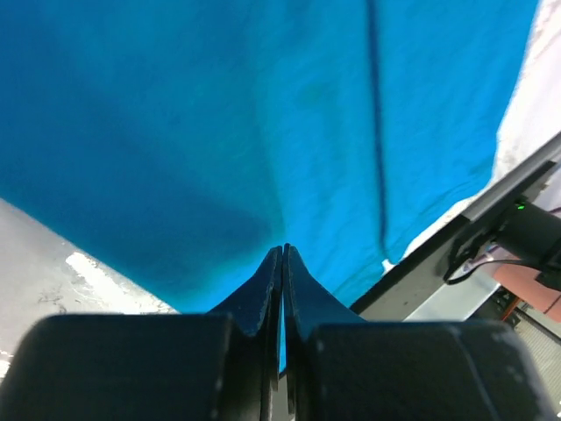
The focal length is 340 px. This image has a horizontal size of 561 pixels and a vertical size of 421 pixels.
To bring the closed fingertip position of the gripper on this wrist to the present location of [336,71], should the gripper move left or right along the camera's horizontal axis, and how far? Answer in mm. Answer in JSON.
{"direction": "right", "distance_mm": 20}

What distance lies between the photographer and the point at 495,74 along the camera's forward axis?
0.689 ft

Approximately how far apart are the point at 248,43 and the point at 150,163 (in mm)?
46

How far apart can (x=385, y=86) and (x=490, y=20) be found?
78 millimetres

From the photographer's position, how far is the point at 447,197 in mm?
277

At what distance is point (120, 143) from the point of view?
0.095m

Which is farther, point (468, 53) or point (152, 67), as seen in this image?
point (468, 53)

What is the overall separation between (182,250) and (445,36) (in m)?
0.150

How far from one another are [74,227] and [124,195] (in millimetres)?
17

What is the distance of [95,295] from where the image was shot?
11.8 centimetres

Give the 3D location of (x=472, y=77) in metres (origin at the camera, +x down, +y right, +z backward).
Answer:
(-0.077, 0.108, -0.196)

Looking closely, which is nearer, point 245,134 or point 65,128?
point 65,128

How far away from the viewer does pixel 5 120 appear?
3.07 inches

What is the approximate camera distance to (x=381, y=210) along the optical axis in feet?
0.698

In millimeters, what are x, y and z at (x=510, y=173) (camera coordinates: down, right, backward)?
(-43, 249, -376)

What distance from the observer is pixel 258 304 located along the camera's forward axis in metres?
0.086

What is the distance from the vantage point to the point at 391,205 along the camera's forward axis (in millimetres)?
213

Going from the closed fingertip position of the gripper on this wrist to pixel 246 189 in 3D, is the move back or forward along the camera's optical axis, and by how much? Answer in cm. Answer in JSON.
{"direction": "back", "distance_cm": 1.8}

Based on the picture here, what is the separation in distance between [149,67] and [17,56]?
0.028 m

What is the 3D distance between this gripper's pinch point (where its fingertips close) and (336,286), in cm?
9.4

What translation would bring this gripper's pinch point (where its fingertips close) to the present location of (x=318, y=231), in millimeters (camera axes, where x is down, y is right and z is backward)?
(-9, 19, -30)

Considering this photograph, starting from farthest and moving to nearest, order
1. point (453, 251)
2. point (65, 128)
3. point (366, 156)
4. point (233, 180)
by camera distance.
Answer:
1. point (453, 251)
2. point (366, 156)
3. point (233, 180)
4. point (65, 128)

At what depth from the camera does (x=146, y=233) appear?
0.117 meters

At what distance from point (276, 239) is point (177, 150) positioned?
6.9 cm

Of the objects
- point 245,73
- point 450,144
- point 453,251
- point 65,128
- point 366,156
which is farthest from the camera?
point 453,251

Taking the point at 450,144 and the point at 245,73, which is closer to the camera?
the point at 245,73

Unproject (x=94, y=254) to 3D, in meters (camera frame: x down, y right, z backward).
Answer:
(0.014, -0.061, -0.109)
